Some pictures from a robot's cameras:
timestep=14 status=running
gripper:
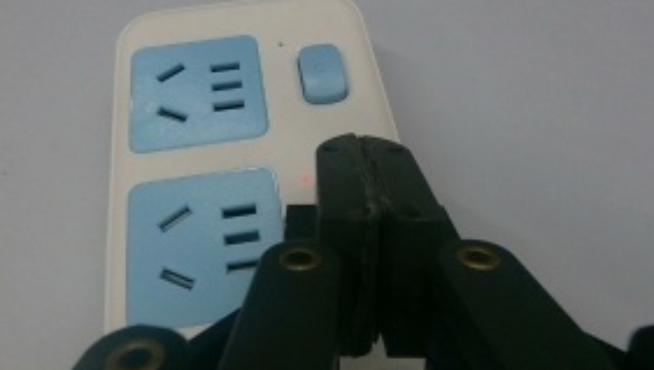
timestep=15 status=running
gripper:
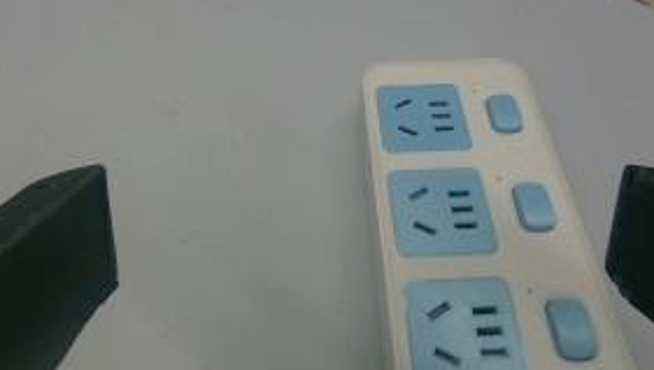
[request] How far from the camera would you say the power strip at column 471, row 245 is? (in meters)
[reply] roughly 0.174m
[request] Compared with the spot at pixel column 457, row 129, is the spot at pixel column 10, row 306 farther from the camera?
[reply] nope
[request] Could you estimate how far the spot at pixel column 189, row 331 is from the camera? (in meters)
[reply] roughly 0.187m
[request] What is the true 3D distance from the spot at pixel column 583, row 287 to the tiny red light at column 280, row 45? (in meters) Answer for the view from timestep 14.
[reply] roughly 0.105m
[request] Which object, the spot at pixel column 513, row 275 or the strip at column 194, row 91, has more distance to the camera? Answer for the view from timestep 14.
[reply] the strip at column 194, row 91
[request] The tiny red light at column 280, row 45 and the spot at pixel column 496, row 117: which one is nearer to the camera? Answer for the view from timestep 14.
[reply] the tiny red light at column 280, row 45
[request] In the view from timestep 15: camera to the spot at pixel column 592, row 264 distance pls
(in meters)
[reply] roughly 0.170m
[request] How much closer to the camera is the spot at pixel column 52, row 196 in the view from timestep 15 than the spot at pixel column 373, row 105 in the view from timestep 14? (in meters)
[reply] 0.055m
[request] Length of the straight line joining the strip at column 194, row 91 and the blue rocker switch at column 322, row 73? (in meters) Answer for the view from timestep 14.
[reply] roughly 0.034m
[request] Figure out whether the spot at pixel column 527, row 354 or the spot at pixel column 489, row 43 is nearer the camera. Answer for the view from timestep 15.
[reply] the spot at pixel column 527, row 354
